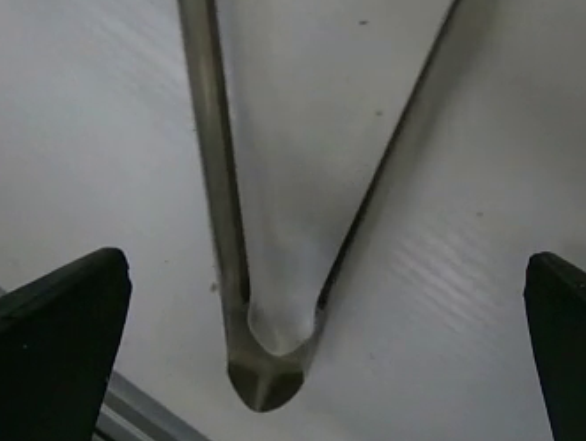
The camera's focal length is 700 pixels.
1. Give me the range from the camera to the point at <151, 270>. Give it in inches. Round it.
8
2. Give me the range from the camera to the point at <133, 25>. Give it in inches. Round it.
7
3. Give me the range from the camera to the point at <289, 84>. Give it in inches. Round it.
7
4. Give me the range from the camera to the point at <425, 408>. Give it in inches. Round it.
8
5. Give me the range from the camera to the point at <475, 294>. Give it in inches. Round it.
7
